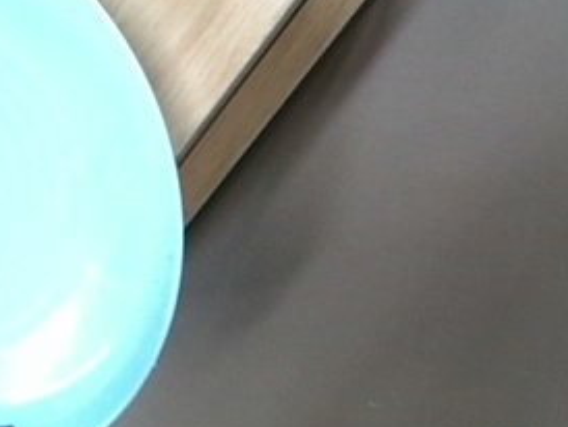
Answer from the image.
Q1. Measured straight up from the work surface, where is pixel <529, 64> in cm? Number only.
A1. 0.0

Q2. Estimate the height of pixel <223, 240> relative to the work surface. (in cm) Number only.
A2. 0.0

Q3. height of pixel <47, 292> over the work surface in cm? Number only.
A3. 16.4

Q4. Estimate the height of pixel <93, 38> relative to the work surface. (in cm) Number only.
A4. 16.9

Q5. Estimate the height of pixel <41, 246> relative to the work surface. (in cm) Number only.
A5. 16.4

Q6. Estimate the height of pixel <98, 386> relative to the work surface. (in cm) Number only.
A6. 17.1

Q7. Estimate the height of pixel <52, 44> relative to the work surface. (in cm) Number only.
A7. 16.7

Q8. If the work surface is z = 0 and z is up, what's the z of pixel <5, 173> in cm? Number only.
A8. 16.4

